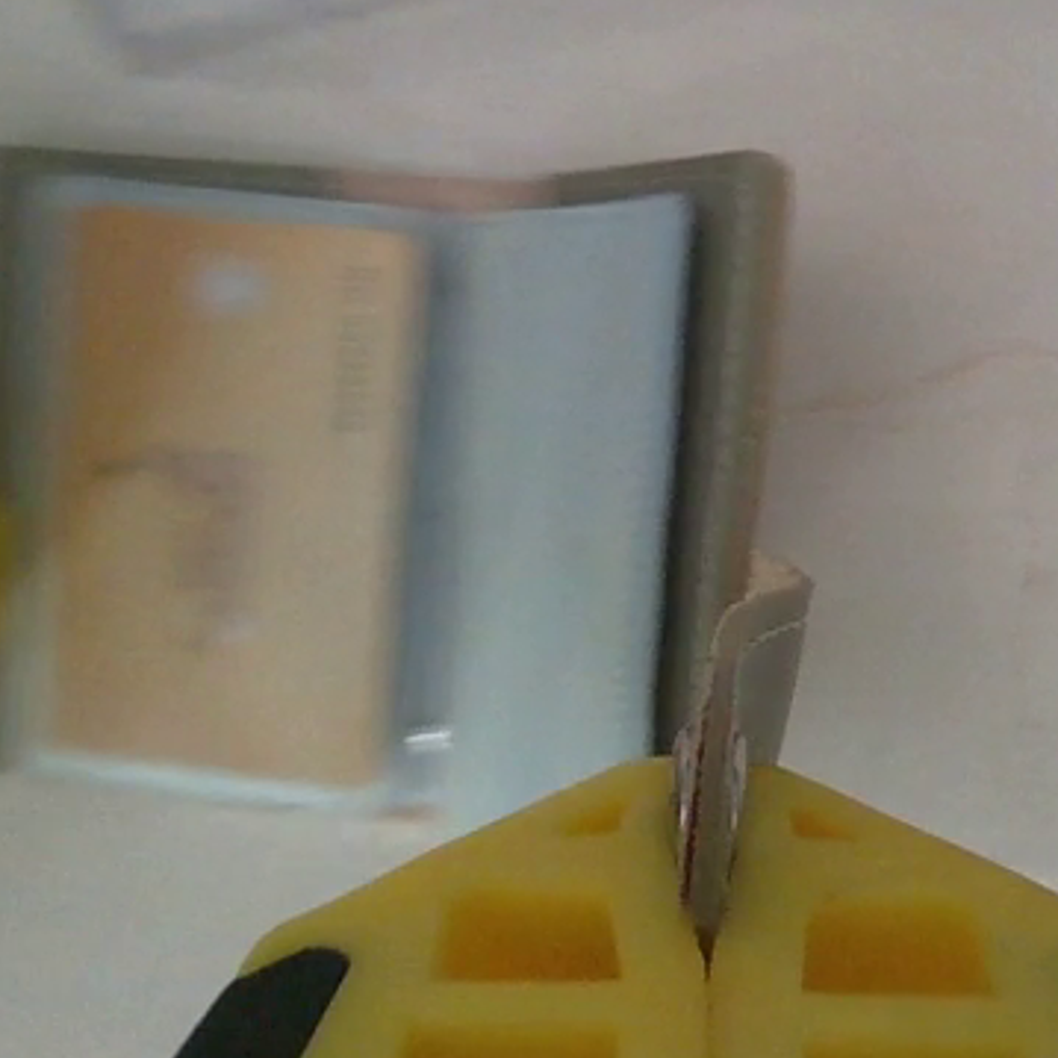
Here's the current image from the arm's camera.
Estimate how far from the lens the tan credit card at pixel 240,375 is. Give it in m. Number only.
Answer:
0.178
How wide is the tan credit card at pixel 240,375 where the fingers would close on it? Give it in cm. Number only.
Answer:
5.5
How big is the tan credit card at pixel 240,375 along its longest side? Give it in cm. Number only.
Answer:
8.9
